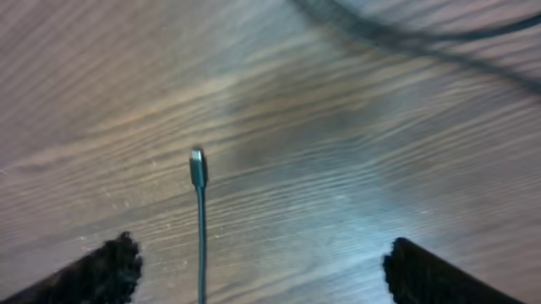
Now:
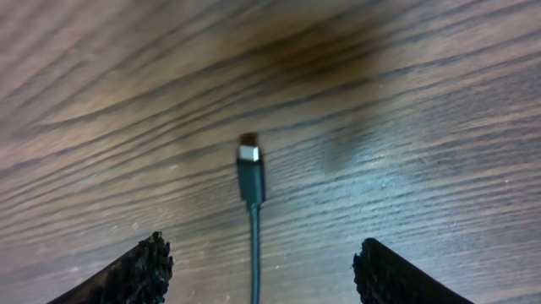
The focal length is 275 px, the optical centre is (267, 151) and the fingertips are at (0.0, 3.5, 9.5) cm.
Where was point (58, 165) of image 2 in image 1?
[84, 160]
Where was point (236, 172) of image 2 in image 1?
[189, 167]
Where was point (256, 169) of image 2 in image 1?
[199, 165]
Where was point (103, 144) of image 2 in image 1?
[113, 147]
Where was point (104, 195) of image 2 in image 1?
[109, 181]
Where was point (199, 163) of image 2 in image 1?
[169, 161]
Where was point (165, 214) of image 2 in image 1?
[147, 195]
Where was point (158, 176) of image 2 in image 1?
[144, 168]
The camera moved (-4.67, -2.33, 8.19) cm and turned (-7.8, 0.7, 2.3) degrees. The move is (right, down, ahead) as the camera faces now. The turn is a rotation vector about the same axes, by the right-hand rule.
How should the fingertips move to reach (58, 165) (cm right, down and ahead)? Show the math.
Match in image 1: (84, 160)
Lens distortion: small
Corrected for the turn = (84, 160) rotated by (7.8, -0.7, -2.3) degrees = (78, 130)
Shift in y = 130 - 165 = -35 px
Pixels from centre = 130 - 151 = -21 px
Depth = (focal length · move down - pixels from centre · move ahead) / shift = (275 · (-2.33) - (-21) · 8.19) / (-35) = (-640.75 - (-171.99)) / (-35) = -468.76 / (-35) = 13.4 cm
Right of the camera = (x - centre x) · depth / focal length = (58 - 267) · 13.4 / 275 = -10.2 cm
Down from the camera = (y - centre y) · depth / focal length = (165 - 151) · 13.4 / 275 = 0.7 cm
Offset = (right, down, depth) - fingertips = (-10.2, 0.7, 13.4) - (0.0, 3.5, 9.5) = (-10.2, -2.8, 3.9) cm
Between the fingers? no
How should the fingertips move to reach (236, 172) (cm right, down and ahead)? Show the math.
Match in image 1: (189, 167)
Lens distortion: small
Corrected for the turn = (189, 167) rotated by (7.8, -0.7, -2.3) degrees = (185, 133)
Shift in x = 185 - 236 = -51 px
Pixels from centre = 185 - 267 = -82 px
Depth = (focal length · move right - pixels from centre · move ahead) / shift = (275 · (-4.67) - (-82) · 8.19) / (-51) = (-1284.25 - (-671.58)) / (-51) = -612.67 / (-51) = 12.0 cm
Right of the camera = (x - centre x) · depth / focal length = (236 - 267) · 12.0 / 275 = -1.4 cm
Down from the camera = (y - centre y) · depth / focal length = (172 - 151) · 12.0 / 275 = 0.9 cm
Offset = (right, down, depth) - fingertips = (-1.4, 0.9, 12.0) - (0.0, 3.5, 9.5) = (-1.4, -2.6, 2.5) cm
Between the fingers? no
